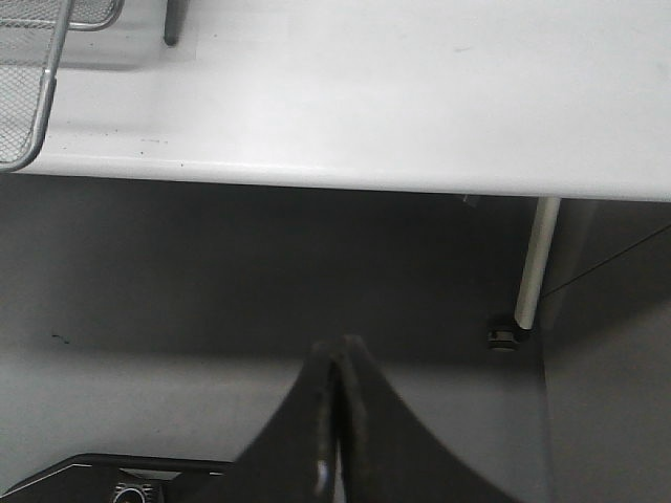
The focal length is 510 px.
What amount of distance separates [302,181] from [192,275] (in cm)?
77.0

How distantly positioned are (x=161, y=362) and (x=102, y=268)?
0.799ft

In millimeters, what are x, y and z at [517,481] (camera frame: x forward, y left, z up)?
(990, -352, -460)

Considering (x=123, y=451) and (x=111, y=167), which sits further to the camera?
(x=123, y=451)

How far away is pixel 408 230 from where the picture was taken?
1146 mm

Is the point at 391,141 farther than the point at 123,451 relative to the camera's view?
No

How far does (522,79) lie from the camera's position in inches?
17.12

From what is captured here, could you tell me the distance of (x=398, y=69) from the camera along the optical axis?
0.43 m

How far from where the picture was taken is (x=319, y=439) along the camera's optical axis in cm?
7.4

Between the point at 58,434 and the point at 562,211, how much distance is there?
1024 mm

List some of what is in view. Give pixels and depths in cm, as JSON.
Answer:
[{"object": "table", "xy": [367, 94], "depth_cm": 42.5}]

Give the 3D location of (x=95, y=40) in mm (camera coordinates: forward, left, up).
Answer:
(433, 196, 165)

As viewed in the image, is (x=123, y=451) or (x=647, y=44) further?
(x=123, y=451)

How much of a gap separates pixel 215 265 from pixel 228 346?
175 mm

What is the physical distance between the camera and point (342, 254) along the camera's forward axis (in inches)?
44.38

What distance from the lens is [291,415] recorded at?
8.1 cm

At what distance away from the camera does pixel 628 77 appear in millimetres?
440

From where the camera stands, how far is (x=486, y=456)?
1004 millimetres
